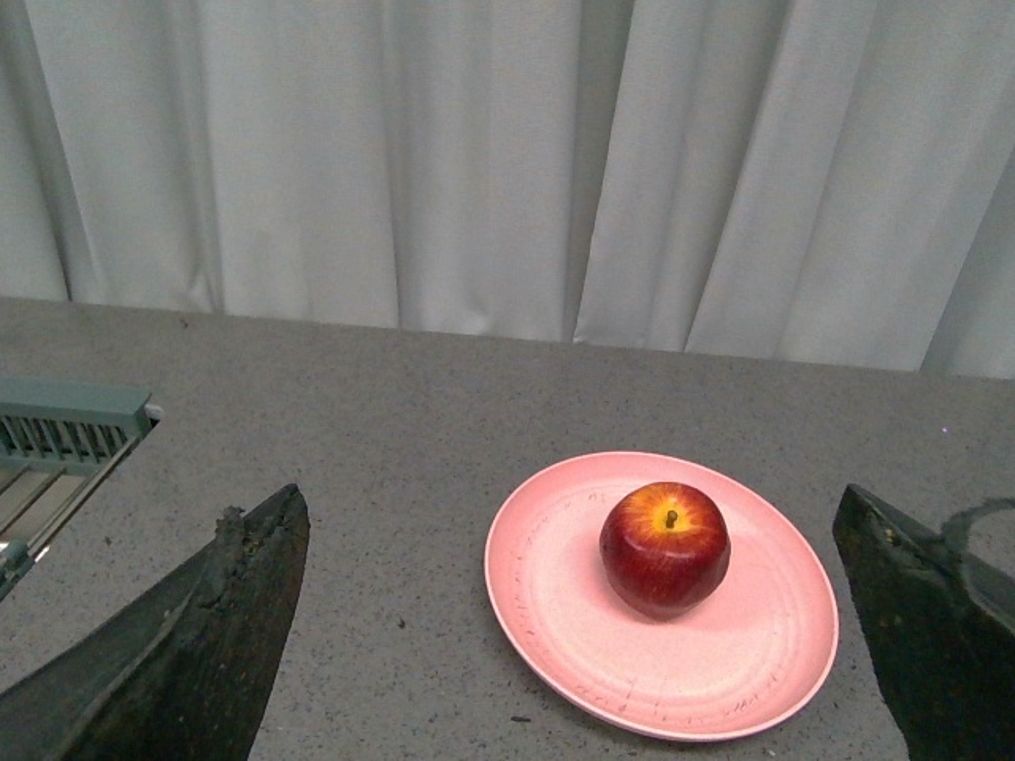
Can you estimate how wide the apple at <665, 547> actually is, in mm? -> 81
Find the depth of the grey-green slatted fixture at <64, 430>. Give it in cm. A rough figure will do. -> 60
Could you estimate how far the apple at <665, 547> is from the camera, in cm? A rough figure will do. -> 37
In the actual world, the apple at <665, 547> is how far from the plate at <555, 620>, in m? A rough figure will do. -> 0.09
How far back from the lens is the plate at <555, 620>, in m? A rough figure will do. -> 0.40
